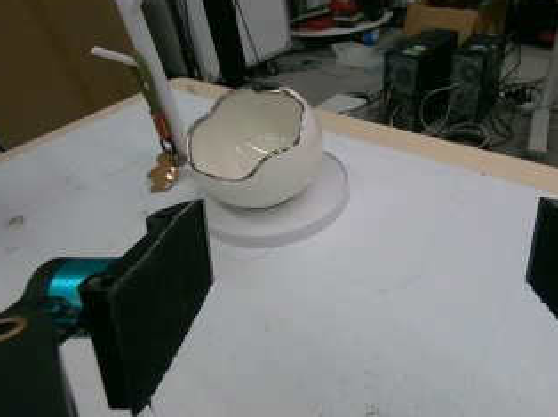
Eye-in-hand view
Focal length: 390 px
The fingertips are 7 inches off the table.
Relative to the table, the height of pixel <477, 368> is 0 inches.
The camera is 10 inches above the table.
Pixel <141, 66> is 5 inches above the table.
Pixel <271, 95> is 4 inches above the table.
